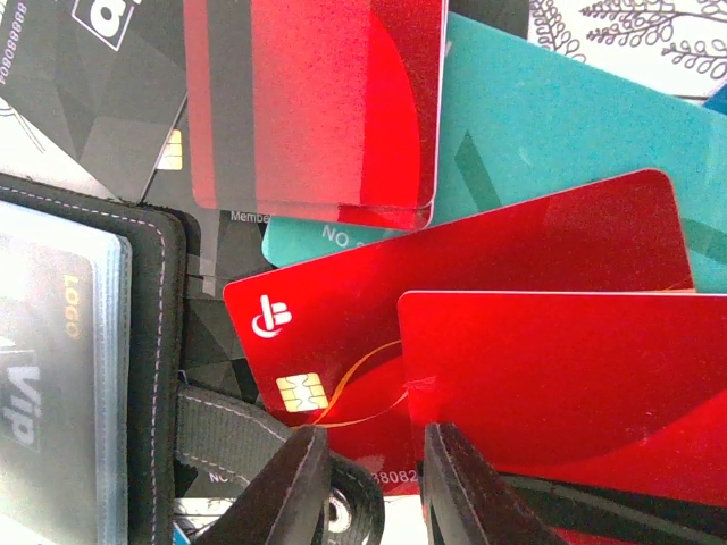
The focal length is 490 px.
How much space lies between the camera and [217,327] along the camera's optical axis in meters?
0.112

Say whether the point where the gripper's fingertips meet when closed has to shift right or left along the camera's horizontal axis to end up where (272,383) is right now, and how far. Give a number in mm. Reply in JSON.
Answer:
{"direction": "left", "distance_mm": 24}

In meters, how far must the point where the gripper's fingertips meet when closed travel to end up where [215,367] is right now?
0.046

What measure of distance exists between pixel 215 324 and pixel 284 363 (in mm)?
20

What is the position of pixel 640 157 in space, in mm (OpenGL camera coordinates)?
(41, 17, -70)

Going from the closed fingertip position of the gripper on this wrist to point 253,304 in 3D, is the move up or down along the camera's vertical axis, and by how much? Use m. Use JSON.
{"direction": "up", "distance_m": 0.028}

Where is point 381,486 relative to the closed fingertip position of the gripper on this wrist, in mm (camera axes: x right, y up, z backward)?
(0, -11, -8)

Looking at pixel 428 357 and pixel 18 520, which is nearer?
pixel 428 357

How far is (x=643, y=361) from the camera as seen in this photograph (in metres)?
0.076

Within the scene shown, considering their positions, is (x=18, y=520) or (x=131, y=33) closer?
(x=131, y=33)

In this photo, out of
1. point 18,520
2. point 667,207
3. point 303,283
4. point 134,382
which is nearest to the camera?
point 667,207

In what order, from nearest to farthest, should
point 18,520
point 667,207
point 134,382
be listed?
point 667,207 < point 134,382 < point 18,520

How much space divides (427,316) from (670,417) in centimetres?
4.3

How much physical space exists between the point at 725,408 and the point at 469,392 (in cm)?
4.0

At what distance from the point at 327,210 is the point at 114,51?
62mm

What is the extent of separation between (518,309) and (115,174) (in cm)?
9.3

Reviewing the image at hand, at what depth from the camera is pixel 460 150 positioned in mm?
80

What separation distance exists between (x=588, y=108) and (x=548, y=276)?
26 mm

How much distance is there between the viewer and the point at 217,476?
122mm

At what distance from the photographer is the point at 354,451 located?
4.05 inches

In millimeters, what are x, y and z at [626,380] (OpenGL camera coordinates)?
(43, -18, -78)

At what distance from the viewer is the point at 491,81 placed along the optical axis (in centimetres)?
7.7

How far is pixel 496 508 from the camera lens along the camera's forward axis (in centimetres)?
6.0

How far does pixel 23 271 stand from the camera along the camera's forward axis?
117 millimetres

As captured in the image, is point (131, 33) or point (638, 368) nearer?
point (638, 368)

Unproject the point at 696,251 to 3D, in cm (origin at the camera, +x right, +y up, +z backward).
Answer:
(4.8, 0.3, -6.9)

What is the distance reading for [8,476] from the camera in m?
0.137
